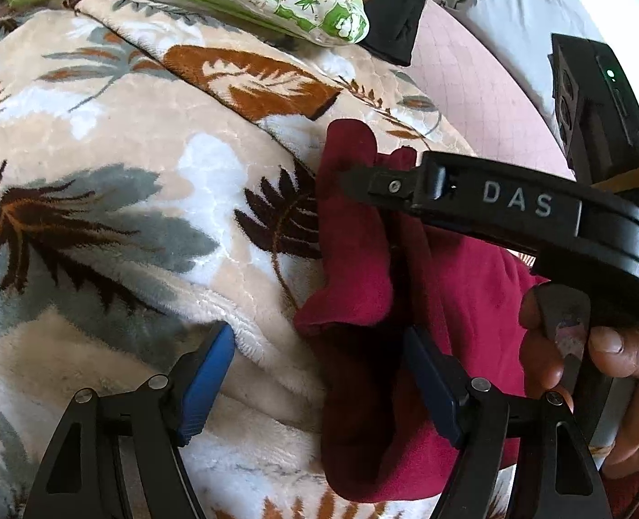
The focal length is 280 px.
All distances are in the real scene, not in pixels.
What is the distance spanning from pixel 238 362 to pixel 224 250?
5.3 centimetres

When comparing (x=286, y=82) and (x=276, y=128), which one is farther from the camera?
(x=286, y=82)

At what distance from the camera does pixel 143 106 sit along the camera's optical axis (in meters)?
0.136

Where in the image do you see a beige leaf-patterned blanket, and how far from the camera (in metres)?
(108, 152), 0.113 metres

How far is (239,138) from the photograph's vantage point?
6.50 inches

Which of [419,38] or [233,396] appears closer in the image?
[233,396]

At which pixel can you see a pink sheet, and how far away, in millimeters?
(481, 85), 341 millimeters

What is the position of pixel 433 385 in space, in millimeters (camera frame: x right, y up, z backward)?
(39, -43, -83)

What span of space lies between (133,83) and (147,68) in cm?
2.1

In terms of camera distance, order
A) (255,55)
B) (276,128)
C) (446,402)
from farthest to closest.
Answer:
(255,55) > (276,128) > (446,402)

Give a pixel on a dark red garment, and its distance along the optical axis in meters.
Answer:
(367,289), 0.117 meters

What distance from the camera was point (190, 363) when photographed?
8.2 centimetres

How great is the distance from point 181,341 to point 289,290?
62 mm

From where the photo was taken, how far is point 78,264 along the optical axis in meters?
0.085

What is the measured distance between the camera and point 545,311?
0.279ft

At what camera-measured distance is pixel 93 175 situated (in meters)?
0.105

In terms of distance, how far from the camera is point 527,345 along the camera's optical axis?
0.304ft

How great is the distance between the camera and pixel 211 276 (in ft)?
0.394

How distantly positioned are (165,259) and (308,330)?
0.074 m

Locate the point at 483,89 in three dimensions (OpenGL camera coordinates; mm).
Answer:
(274, 282, -345)
